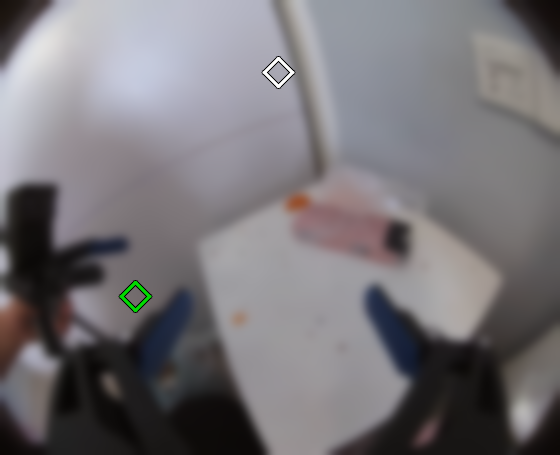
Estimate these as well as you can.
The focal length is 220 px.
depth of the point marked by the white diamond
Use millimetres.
373 millimeters
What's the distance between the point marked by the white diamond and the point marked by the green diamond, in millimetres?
685 millimeters
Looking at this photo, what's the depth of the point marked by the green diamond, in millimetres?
504 millimeters
